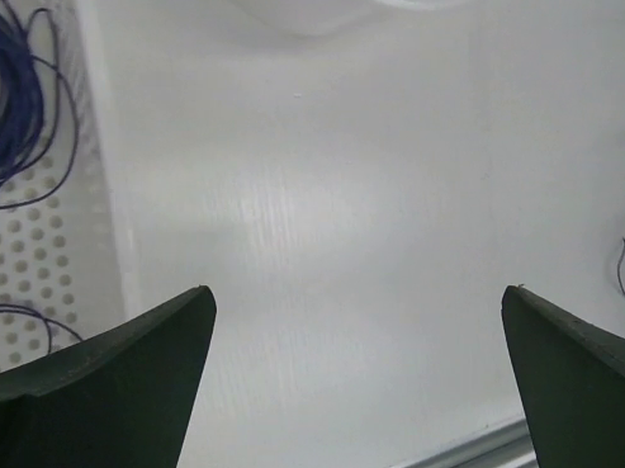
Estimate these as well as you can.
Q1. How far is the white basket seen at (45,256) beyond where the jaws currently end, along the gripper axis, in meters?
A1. 0.098

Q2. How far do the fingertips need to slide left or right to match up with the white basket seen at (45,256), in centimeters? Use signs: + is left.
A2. 18.9

